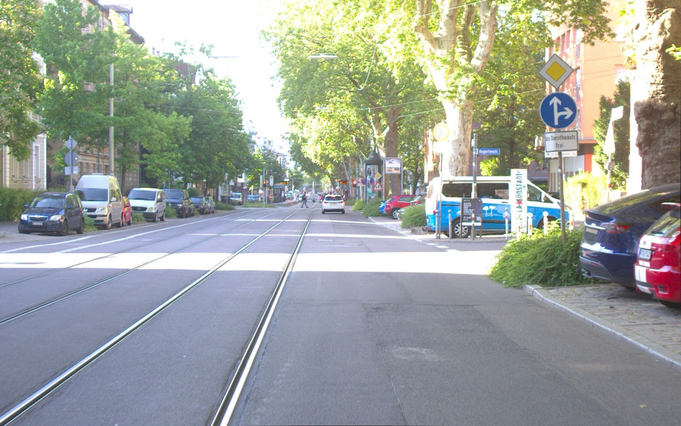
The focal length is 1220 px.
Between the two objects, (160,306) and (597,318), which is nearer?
(597,318)

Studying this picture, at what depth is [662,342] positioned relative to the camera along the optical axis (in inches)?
492

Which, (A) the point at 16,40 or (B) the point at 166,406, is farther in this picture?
(A) the point at 16,40

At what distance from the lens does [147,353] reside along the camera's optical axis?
11.6 m

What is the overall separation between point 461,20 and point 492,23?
181 cm

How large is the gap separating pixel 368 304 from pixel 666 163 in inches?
245

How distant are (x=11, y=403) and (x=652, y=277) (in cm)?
872

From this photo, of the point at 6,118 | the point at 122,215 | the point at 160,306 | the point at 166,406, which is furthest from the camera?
the point at 122,215

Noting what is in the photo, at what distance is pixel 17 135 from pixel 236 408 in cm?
5121

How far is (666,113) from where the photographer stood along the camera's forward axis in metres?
19.7

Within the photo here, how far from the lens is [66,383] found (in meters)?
9.72

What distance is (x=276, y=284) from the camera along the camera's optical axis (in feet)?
65.0

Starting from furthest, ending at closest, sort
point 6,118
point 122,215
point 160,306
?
1. point 122,215
2. point 6,118
3. point 160,306

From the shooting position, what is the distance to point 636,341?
12.9 meters

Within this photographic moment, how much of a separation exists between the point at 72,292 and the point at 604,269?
7.90 meters

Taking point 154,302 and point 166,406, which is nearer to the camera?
point 166,406

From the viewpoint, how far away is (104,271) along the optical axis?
918 inches

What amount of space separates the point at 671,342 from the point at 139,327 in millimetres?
5796

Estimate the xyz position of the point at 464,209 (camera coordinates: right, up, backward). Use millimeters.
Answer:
(4171, -16, -40075)

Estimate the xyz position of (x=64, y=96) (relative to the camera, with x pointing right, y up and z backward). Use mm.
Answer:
(-11075, 4494, -49149)

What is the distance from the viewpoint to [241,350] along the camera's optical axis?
11.7 metres

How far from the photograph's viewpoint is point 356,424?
8.18m

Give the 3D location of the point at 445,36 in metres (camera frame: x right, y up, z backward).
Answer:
(4.62, 7.38, -52.36)
